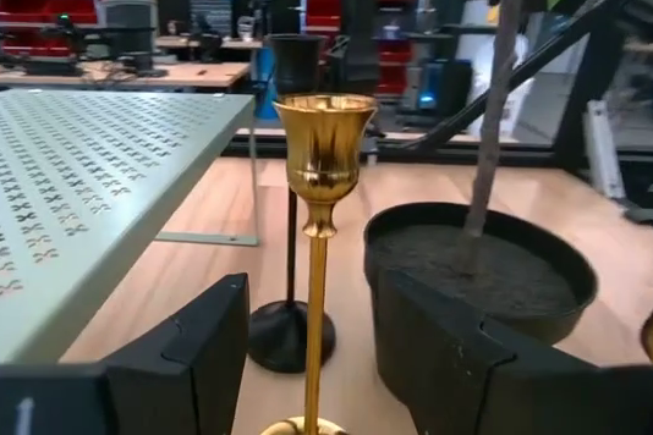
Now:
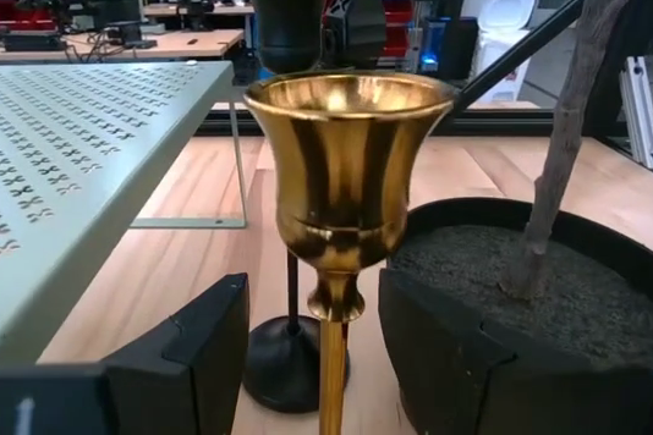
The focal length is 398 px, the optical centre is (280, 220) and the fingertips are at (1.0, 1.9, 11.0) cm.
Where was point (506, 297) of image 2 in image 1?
[453, 272]
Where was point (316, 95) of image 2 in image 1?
[310, 104]
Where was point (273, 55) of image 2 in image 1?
[285, 86]
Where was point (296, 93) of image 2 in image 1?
[299, 103]
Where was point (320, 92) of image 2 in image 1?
[313, 103]
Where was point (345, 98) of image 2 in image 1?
[326, 105]
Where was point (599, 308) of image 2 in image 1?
[526, 282]
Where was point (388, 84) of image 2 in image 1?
[348, 101]
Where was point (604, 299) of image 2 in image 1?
[531, 277]
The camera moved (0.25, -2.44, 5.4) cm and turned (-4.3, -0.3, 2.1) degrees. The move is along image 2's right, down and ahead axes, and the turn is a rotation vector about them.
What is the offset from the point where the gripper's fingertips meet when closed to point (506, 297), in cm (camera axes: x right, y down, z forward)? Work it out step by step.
Match in image 1: (453, 272)
Lens distortion: small
Without the rotation = (453, 272) rotated by (4.3, 0.3, -2.1) degrees = (456, 236)
Parallax in y = 236 − 297 = -61 px
Pixels from centre = 236 − 220 = 16 px
Depth = (focal length × move down − pixels from centre × move ahead) ÷ parallax = (398 × (-2.44) − 16 × 5.4) ÷ (-61) = (-971.12 − 86.4) ÷ (-61) = -1057.52 ÷ (-61) = 17.3 cm
Right of the camera = (x − centre x) × depth ÷ focal length = (506 − 280) × 17.3 ÷ 398 = 9.8 cm
Down from the camera = (y − centre y) × depth ÷ focal length = (297 − 220) × 17.3 ÷ 398 = 3.3 cm
From the fingertips = (right, down, depth) − fingertips = (9.8, 3.3, 17.3) − (1.0, 1.9, 11.0) = (8.8, 1.4, 6.3) cm
Between the fingers? no
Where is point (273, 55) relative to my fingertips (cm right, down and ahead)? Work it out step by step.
Match in image 1: (285, 86)
Lens distortion: small
Without the rotation = (285, 86) rotated by (4.3, 0.3, -2.1) degrees = (282, 52)
Parallax in x = 282 − 273 = 9 px, too small to triangulate
Depth by eye ≈ 14.2 cm
Right of the camera = (x − centre x) × depth ÷ focal length = (273 − 280) × 14.2 ÷ 398 = -0.2 cm
Down from the camera = (y − centre y) × depth ÷ focal length = (55 − 220) × 14.2 ÷ 398 = -5.9 cm
From the fingertips = (right, down, depth) − fingertips = (-0.2, -5.9, 14.2) − (1.0, 1.9, 11.0) = (-1.2, -7.8, 3.2) cm
Between the fingers? no
